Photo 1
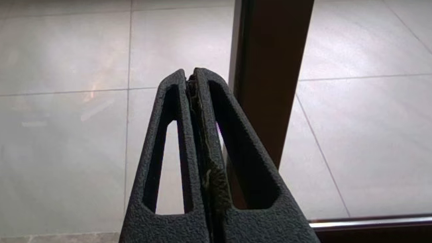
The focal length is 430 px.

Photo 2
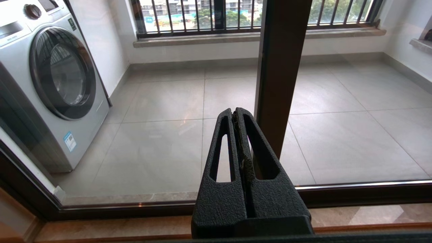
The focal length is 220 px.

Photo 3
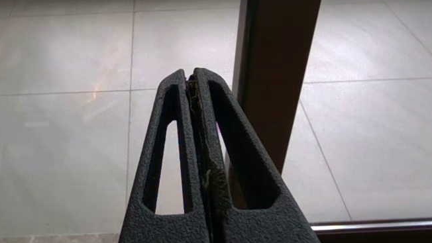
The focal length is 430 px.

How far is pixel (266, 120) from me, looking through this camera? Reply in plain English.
From the lens, pixel (266, 120) is about 65.2 cm away.
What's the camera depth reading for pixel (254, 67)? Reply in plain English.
From where the picture was taken, pixel (254, 67) is about 58.4 cm away.
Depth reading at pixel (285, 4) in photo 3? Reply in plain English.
The picture puts pixel (285, 4) in photo 3 at a depth of 51.9 cm.
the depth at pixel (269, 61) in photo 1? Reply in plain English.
In camera coordinates, pixel (269, 61) in photo 1 has a depth of 58.1 cm.
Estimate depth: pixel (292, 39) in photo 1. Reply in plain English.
From the look of it, pixel (292, 39) in photo 1 is 55.8 cm from the camera.
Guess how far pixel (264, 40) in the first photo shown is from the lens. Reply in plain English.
The camera is separated from pixel (264, 40) in the first photo shown by 55.6 cm.
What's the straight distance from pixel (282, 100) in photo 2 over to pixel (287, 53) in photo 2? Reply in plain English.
From pixel (282, 100) in photo 2 to pixel (287, 53) in photo 2 it is 12.5 cm.
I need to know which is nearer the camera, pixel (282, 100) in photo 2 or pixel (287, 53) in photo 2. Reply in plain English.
Comparing how far pixel (282, 100) in photo 2 and pixel (287, 53) in photo 2 are from the camera, the nearer is pixel (287, 53) in photo 2.
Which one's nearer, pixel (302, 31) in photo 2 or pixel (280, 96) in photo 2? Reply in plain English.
Of pixel (302, 31) in photo 2 and pixel (280, 96) in photo 2, the lower depth value goes to pixel (302, 31) in photo 2.
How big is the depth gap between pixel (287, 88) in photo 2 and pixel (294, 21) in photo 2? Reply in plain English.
Subtracting the depth of pixel (294, 21) in photo 2 from that of pixel (287, 88) in photo 2 gives 10.1 cm.
